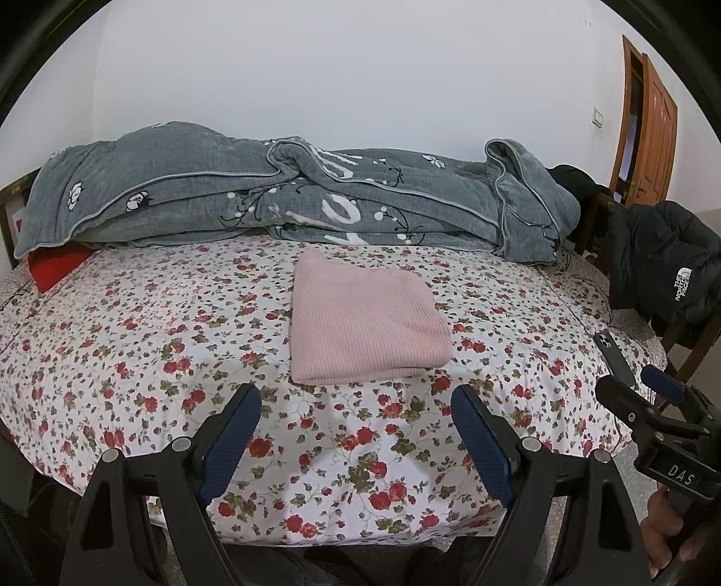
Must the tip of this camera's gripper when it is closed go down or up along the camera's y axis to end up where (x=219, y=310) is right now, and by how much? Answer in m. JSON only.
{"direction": "up", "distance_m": 0.038}

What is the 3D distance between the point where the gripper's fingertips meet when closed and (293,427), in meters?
0.181

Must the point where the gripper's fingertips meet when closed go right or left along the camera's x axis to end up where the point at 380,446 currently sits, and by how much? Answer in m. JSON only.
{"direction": "right", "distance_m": 0.026}

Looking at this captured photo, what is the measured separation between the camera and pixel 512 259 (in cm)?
70.4

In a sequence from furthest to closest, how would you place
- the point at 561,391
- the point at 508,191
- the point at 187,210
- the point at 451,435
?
1. the point at 508,191
2. the point at 187,210
3. the point at 561,391
4. the point at 451,435

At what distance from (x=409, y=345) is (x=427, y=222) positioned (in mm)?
452

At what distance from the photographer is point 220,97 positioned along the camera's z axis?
623mm

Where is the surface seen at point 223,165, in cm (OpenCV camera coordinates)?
(-31.6, -35.1, 53.8)

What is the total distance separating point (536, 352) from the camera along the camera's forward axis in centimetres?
38.2

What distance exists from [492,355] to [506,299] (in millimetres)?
218

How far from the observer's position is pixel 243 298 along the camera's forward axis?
0.450m

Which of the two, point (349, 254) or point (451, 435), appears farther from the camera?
point (349, 254)

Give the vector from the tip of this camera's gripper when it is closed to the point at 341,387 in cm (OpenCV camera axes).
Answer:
(-1.6, 5.3, 19.0)

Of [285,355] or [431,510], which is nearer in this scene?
[431,510]

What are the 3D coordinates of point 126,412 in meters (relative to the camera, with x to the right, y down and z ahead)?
(-0.285, 0.123, 0.240)

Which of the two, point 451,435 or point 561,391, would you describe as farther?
point 561,391

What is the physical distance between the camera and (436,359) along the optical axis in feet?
1.013

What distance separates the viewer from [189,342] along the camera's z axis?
34.3cm

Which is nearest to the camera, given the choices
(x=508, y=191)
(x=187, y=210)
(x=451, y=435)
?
(x=451, y=435)

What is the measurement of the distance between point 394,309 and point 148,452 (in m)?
0.372

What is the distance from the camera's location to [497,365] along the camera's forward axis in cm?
36.1

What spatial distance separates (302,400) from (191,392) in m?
0.140

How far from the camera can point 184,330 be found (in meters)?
0.359

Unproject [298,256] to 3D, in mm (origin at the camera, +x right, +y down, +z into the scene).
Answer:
(-127, -124, 595)

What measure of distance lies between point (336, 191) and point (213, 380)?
1.668 feet

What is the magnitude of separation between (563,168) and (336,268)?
921 mm

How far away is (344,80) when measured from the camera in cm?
66.2
